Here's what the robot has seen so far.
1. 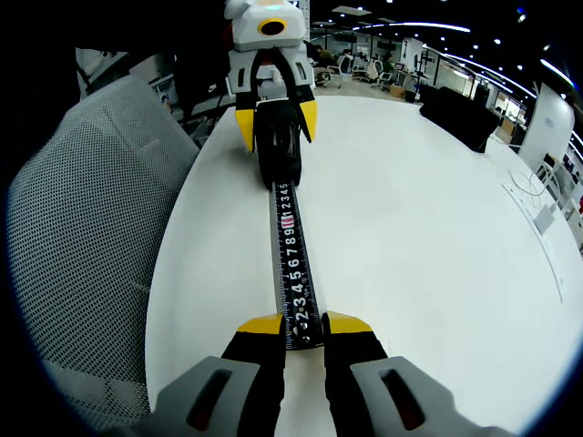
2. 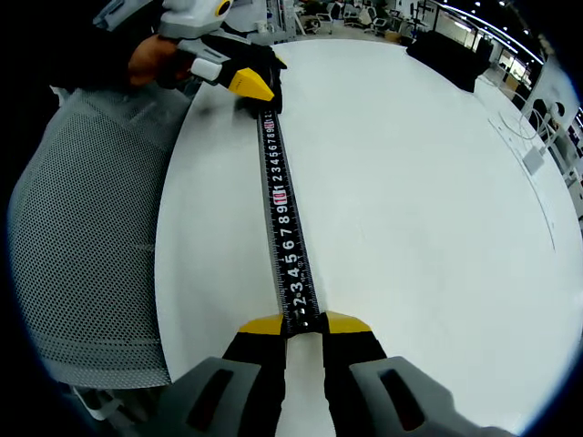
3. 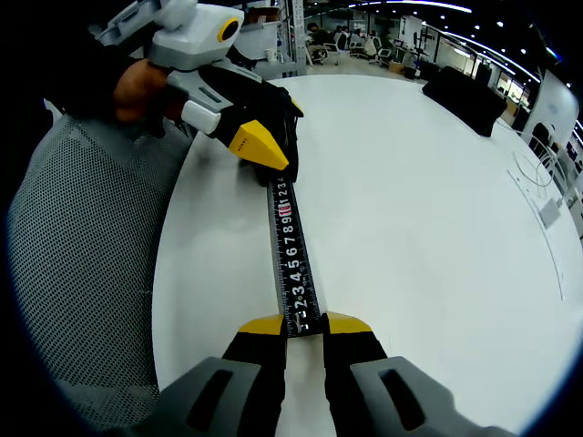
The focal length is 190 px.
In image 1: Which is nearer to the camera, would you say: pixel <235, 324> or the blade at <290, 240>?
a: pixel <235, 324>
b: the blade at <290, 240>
a: pixel <235, 324>

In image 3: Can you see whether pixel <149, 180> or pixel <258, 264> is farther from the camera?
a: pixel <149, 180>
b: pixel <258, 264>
a: pixel <149, 180>

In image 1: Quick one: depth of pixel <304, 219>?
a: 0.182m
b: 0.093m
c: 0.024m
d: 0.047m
a: 0.182m

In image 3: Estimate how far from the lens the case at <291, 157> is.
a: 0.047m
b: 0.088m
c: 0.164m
c: 0.164m

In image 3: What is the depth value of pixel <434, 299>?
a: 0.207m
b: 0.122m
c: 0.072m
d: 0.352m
b: 0.122m

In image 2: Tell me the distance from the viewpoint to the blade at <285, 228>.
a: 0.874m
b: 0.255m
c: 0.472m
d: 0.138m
d: 0.138m

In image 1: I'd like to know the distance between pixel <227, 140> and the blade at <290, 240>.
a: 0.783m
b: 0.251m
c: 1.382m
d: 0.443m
b: 0.251m

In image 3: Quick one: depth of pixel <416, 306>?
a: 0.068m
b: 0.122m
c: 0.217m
b: 0.122m

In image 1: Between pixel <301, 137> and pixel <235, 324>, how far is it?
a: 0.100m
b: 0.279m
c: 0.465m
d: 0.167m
b: 0.279m

